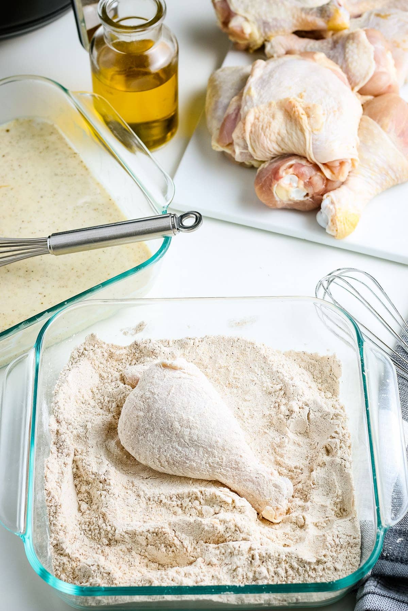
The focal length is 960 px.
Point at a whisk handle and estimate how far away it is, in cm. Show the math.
Pixel: (123, 233)
Edge pixels: (48, 245), (201, 219)
Span in pixels = √((201 - 48)² + (245 - 219)²) = 155 px
Physical span ≈ 11.2 cm
Depth = focal length × physical span / span in pixels = 960 × 11.2 / 155 = 69.4 cm
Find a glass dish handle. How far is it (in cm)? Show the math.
Pixel: (126, 147)
Edge pixels: (79, 91), (169, 203)
Span in pixels = √((169 - 79)² + (203 - 91)²) = 144 px
Physical span ≈ 12.4 cm
Depth = focal length × physical span / span in pixels = 960 × 12.4 / 144 = 82.7 cm
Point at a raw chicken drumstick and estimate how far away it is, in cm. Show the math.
Pixel: (196, 436)
Edge pixels: (133, 380), (286, 510)
Span in pixels = √((286 - 133)² + (510 - 380)²) = 201 px
Physical span ≈ 13.2 cm
Depth = focal length × physical span / span in pixels = 960 × 13.2 / 201 = 63.0 cm
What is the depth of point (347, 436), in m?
0.648
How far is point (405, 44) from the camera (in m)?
0.903
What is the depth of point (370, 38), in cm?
88.3
